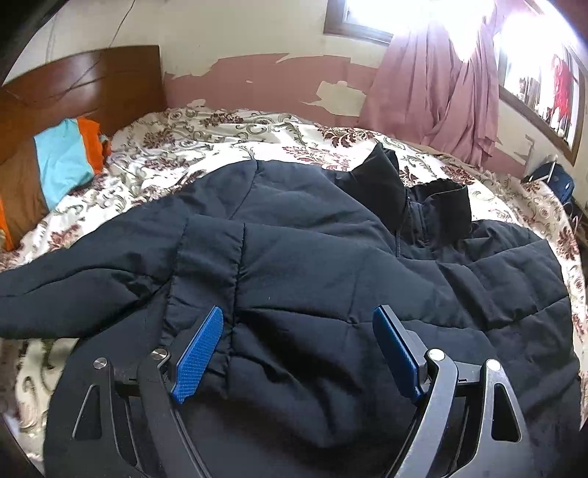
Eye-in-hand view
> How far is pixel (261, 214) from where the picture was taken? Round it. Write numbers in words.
nineteen centimetres
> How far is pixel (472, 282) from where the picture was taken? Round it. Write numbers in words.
nineteen centimetres
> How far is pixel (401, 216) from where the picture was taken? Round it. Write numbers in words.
twenty-eight centimetres
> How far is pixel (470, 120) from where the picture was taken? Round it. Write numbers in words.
sixty-six centimetres
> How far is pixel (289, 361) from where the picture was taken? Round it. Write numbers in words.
twelve centimetres
